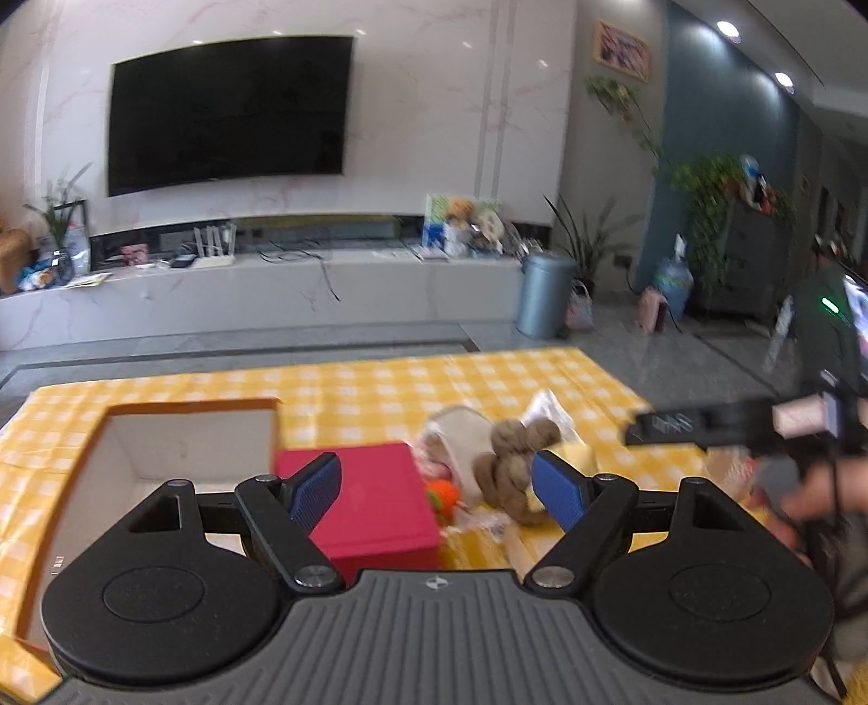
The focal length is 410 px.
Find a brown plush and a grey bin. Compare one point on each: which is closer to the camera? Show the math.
Brown plush: pixel (502, 473), depth ≈ 42.3 cm
Grey bin: pixel (549, 275), depth ≈ 172.3 cm
Depths: 42.3 < 172.3
Closer: brown plush
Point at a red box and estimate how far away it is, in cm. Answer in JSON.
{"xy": [381, 522], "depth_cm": 26.3}
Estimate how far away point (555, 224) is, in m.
2.10
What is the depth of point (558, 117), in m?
1.79
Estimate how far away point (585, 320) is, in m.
1.97
